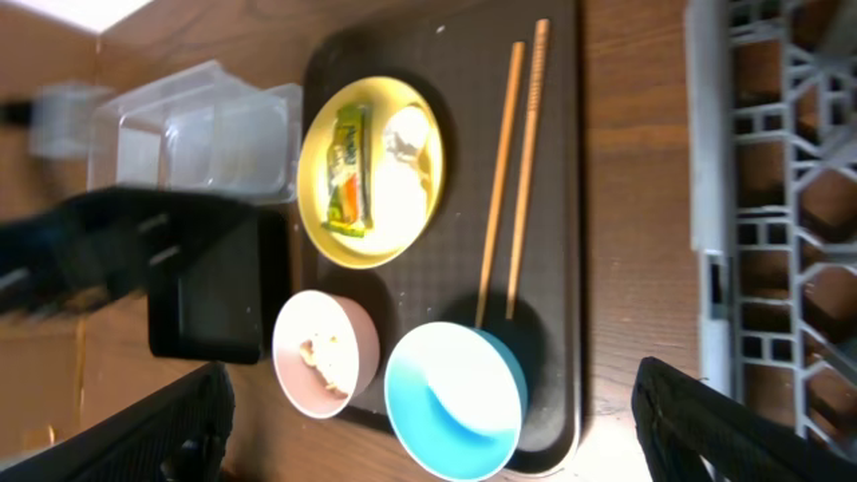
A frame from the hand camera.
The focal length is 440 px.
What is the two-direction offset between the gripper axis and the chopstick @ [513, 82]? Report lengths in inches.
The alignment correction needed for the chopstick @ [513, 82] in the gripper's own frame is 2.8 inches right and 1.6 inches up.
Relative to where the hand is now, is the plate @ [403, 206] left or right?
Left, that's it.
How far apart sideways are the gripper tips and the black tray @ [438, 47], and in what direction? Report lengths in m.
Roughly 0.010 metres right for the black tray @ [438, 47].
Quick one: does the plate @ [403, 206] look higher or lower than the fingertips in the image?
The plate @ [403, 206] is higher in the image.
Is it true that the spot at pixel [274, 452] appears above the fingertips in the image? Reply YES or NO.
NO.
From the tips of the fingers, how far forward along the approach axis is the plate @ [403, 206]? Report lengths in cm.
Close to 30.6 centimetres.
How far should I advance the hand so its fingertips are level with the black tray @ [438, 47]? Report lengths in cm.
The black tray @ [438, 47] is 36.1 centimetres ahead.
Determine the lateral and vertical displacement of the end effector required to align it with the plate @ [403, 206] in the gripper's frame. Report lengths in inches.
To center the plate @ [403, 206] on the tool axis, the gripper moves 0.8 inches left and 2.7 inches down.
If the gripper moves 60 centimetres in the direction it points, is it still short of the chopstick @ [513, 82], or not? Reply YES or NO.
NO
